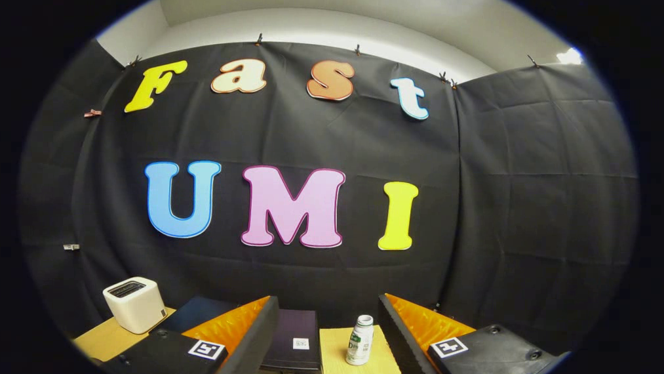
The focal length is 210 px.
Comparing the black cloth wall at pixel x=496, y=193 and the small white bottle at pixel x=360, y=340, the smaller distance from the camera belongs to the small white bottle.
Going straight from the black cloth wall at pixel x=496, y=193 to pixel x=405, y=271 covers 60.3cm.
As the crow flies, the small white bottle at pixel x=360, y=340 to pixel x=172, y=165 is 88.8cm.
Relative to the camera, pixel x=451, y=152 sits at a depth of 94.5cm.
The depth at pixel x=225, y=149 is 70.2cm.
Measured from the camera, pixel x=284, y=150 is 75.2cm away.
Pixel x=405, y=271 lies at roughly 82.0cm from the camera.
The depth of pixel x=172, y=165 is 64.5cm.
